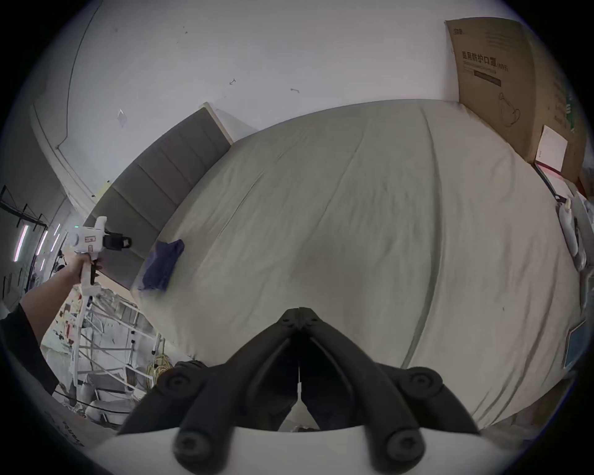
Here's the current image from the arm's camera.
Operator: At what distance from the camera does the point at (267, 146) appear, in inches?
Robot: 28
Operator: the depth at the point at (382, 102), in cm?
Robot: 64
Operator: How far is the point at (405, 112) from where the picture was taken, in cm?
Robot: 50
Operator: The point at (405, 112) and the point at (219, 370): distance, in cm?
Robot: 86
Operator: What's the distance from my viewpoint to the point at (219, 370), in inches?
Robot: 2
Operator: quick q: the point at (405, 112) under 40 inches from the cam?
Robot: Yes.
